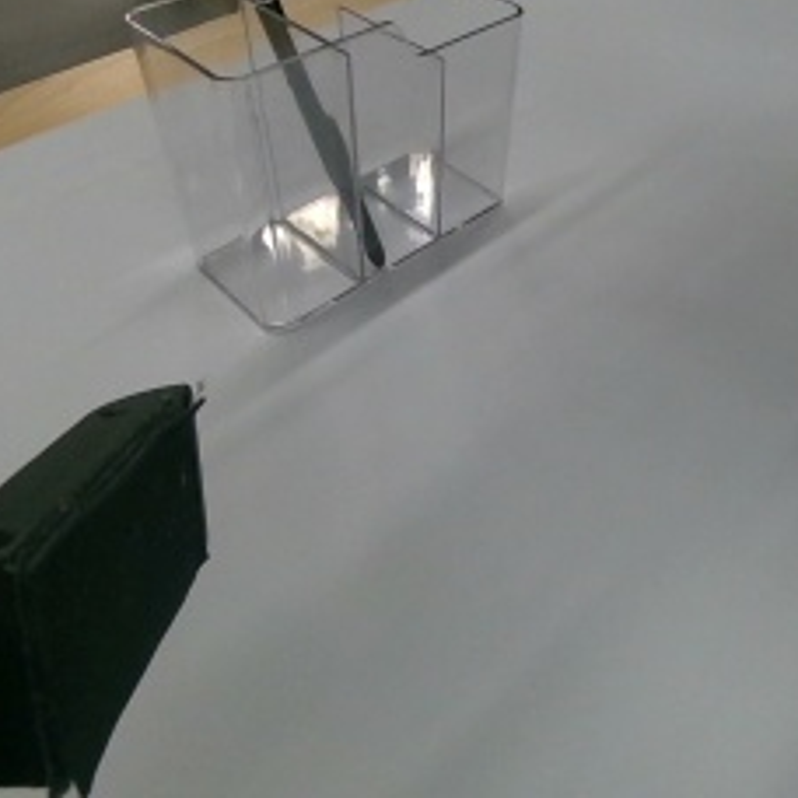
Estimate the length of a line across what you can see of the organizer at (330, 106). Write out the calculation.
True span ≈ 13.1 cm
Edge pixels: (180, 178), (512, 78)
Span in pixels = √((512 − 180)² + (178 − 78)²) = 347 px
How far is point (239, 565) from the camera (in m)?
0.223
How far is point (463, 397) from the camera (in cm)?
26.7
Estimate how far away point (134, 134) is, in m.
0.376
